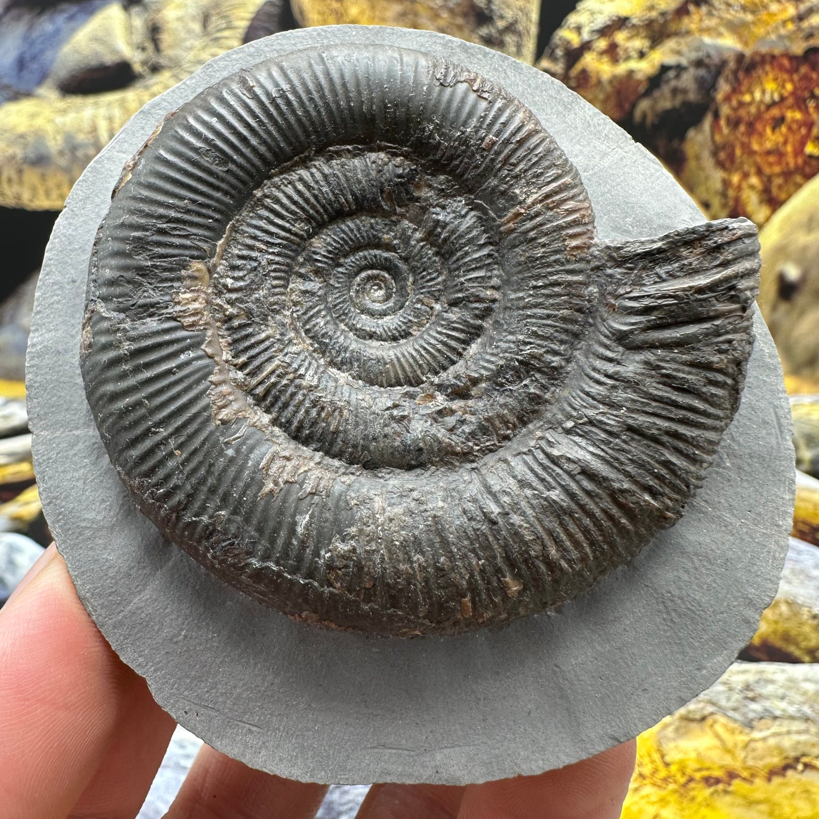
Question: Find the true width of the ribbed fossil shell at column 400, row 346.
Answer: About 7.3 cm across.

